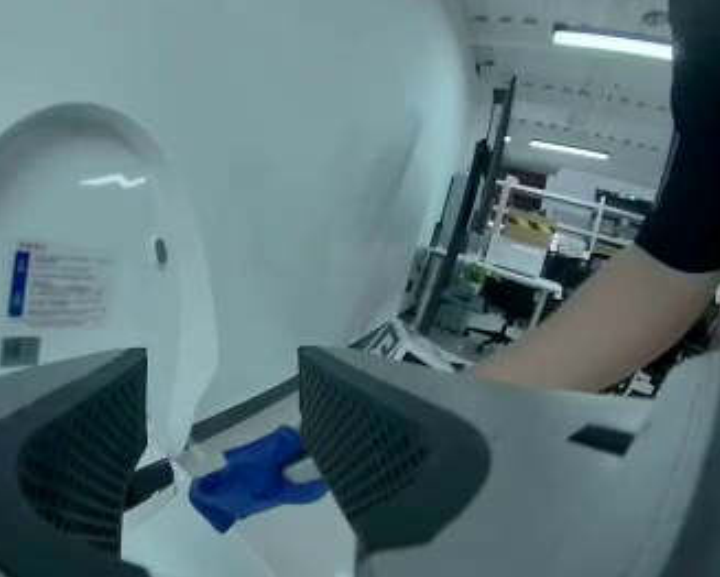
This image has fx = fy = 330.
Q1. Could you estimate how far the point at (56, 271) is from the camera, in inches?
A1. Around 11.6 inches.

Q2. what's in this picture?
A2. A gripper is near a crumpled blue cloth by a large glossy white surface, with a person's arm on the right and a workspace with shelves and a chair behind.

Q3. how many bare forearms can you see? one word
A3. One

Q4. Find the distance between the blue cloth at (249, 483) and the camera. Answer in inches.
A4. Around 13.5 inches.

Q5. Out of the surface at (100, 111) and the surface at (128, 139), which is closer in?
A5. The surface at (100, 111).

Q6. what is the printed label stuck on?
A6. The label is on the glossy white rounded surface at the left.

